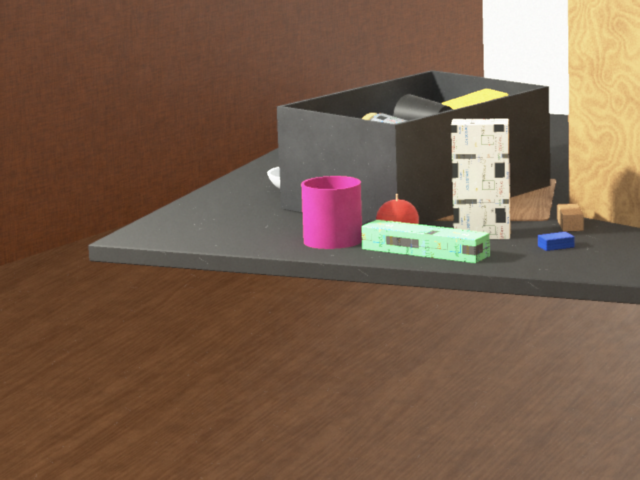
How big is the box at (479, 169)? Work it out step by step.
True span ≈ 17.5 cm
Edge pixels: (479, 119), (481, 231)
Span in pixels = √((481 − 479)² + (231 − 119)²) = 112 px
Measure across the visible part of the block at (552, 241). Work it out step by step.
True span ≈ 5.6 cm
Edge pixels: (538, 243), (574, 239)
Span in pixels = √((574 − 538)² + (243 − 239)²) = 36 px
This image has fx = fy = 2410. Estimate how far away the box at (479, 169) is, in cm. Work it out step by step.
Depth = focal length × true span ÷ span in pixels = 2410 × 17.5 ÷ 112 = 376.6 cm
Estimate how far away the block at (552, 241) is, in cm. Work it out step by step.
Depth = focal length × true span ÷ span in pixels = 2410 × 5.6 ÷ 36 = 374.9 cm
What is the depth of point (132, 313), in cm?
674.9
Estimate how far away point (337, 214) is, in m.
3.685
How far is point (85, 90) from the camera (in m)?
7.518
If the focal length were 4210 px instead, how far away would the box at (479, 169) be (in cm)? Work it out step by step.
Depth = focal length × true span ÷ span in pixels = 4210 × 17.5 ÷ 112 = 657.8 cm
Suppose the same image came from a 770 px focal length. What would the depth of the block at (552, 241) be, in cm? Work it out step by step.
Depth = focal length × true span ÷ span in pixels = 770 × 5.6 ÷ 36 = 119.8 cm
